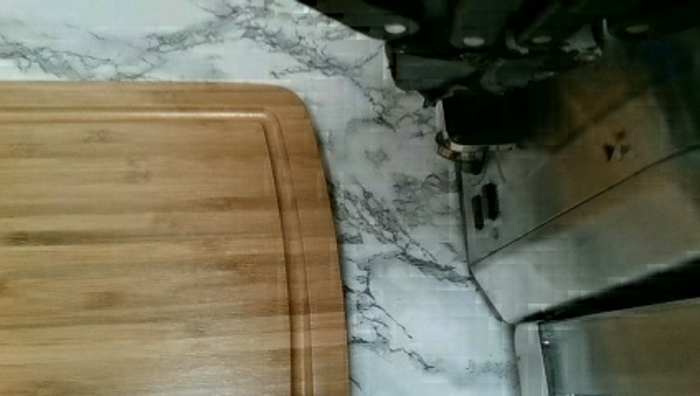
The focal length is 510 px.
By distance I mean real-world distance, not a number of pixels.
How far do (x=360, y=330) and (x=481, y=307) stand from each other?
0.064 metres

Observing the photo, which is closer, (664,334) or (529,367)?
(664,334)

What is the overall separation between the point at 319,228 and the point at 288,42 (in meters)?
0.125

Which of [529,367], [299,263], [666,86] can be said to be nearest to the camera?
[666,86]

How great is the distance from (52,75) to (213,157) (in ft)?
0.365

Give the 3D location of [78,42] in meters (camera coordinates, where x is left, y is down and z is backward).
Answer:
(0.161, -0.087, -0.295)

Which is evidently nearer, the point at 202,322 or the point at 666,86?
the point at 666,86

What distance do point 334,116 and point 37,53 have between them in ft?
0.563

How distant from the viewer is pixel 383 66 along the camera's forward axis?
311 mm

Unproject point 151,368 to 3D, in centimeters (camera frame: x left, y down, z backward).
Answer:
(9.0, 7.7, -22.3)

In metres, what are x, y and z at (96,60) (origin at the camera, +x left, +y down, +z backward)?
(0.149, -0.076, -0.292)

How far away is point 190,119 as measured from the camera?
0.266 metres

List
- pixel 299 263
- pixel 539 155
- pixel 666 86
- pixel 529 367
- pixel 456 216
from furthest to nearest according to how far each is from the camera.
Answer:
pixel 456 216 > pixel 299 263 > pixel 529 367 > pixel 539 155 > pixel 666 86

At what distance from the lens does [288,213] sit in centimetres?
25.6

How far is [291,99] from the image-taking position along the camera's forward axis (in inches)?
10.88

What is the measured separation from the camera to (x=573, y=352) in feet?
0.613

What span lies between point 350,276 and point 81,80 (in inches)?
7.33

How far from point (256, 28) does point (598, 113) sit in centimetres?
22.2

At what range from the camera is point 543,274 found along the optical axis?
19.0 cm

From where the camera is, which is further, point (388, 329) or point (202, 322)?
point (388, 329)

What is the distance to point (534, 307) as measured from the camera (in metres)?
0.207

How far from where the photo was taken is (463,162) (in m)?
0.239

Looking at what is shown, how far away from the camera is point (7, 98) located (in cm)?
25.8
